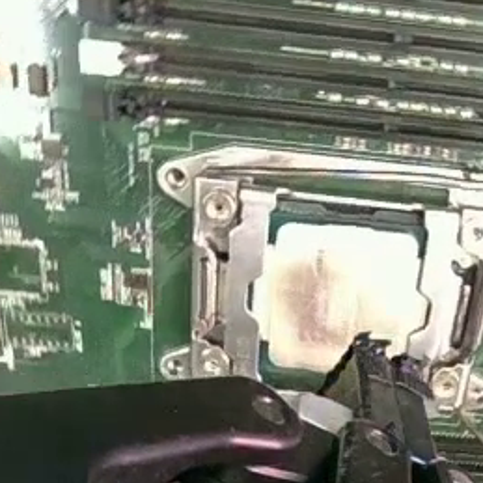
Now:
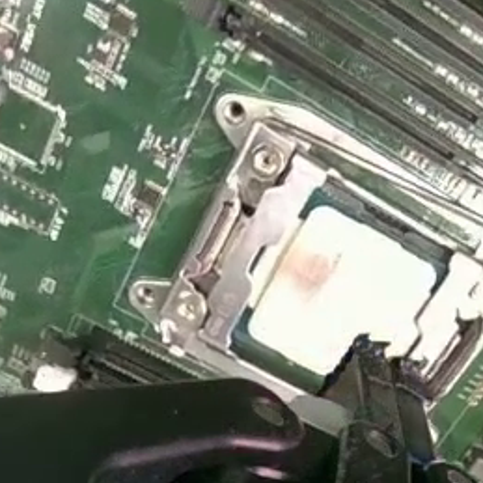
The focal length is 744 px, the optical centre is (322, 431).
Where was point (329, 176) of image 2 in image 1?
[279, 195]
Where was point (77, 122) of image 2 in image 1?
[55, 245]
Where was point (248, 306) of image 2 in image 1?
[262, 340]
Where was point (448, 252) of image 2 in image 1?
[419, 214]
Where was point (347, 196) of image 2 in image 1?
[305, 205]
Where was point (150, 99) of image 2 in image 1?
[103, 200]
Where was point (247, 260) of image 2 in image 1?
[242, 300]
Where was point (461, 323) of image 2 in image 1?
[464, 273]
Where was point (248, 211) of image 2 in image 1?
[224, 257]
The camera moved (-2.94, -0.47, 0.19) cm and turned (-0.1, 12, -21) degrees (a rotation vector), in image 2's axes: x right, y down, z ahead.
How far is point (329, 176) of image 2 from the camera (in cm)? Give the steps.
In image 1: (279, 195)
Lens distortion: small
Corrected for the turn = (279, 195) rotated by (0.1, -12, 21) degrees = (213, 160)
Parallax in x = 213 - 329 = -116 px
Pixels from centre = 213 - 322 = -109 px
Depth = (focal length · move right - pixels from centre · move ahead) / parallax = (744 · (-2.94) - (-109) · 0.19) / (-116) = (-2187.36 - (-20.71)) / (-116) = -2166.65 / (-116) = 18.7 cm
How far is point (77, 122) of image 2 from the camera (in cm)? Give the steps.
In image 1: (55, 245)
Lens distortion: small
Corrected for the turn = (55, 245) rotated by (0.1, -12, 21) degrees = (-37, 105)
Parallax in x = -37 - 77 = -114 px
Pixels from centre = -37 - 322 = -359 px
Depth = (focal length · move right - pixels from centre · move ahead) / parallax = (744 · (-2.94) - (-359) · 0.19) / (-114) = (-2187.36 - (-68.21)) / (-114) = -2119.15 / (-114) = 18.6 cm
